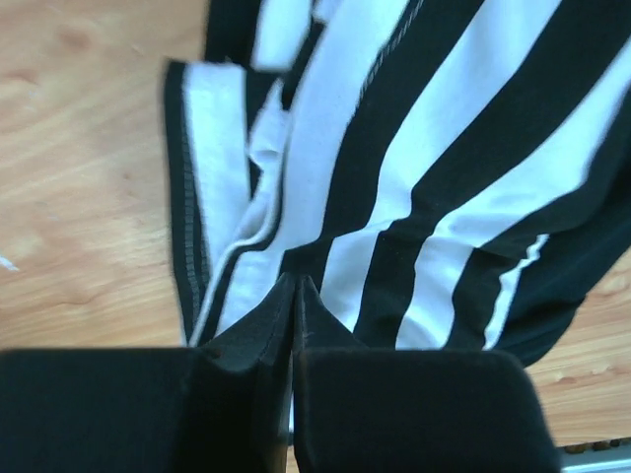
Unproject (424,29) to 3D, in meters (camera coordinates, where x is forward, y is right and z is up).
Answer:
(0.133, 0.039, 0.072)

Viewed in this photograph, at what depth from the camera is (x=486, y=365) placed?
3.3 cm

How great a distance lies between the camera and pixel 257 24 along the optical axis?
0.15 m

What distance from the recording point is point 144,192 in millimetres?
190

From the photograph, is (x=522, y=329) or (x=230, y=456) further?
(x=522, y=329)

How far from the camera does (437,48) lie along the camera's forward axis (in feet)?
0.45

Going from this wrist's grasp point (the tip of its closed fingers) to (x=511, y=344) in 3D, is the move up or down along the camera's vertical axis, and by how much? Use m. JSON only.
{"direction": "down", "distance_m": 0.038}

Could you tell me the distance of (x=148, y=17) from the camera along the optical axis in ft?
0.49

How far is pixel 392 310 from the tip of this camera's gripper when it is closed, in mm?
53

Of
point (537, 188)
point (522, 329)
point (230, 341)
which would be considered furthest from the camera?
point (522, 329)

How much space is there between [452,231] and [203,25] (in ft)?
0.44

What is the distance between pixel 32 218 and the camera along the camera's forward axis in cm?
20.0

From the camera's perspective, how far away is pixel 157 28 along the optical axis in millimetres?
151

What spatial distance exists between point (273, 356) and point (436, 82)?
11.7 cm

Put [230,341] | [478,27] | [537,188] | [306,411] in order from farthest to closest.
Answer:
[537,188]
[478,27]
[230,341]
[306,411]

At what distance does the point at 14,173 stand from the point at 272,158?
134 millimetres

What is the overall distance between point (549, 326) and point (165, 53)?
0.22 m

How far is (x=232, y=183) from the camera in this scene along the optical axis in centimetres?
16.5

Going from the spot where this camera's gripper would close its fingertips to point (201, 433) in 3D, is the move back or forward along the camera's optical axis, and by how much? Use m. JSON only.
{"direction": "back", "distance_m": 0.111}

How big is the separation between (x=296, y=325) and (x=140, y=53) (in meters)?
0.13

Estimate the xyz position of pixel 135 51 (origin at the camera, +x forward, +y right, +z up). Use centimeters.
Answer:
(15.6, -7.3, 7.5)

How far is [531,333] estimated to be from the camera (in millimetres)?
195

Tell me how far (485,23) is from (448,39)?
0.042 feet

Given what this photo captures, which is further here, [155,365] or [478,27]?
[478,27]

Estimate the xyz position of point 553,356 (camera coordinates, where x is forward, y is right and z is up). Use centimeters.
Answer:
(24.5, 15.6, -7.9)

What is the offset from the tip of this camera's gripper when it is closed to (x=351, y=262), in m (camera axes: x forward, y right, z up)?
(0.024, 0.024, 0.007)

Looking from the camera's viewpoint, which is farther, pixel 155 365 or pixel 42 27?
pixel 42 27
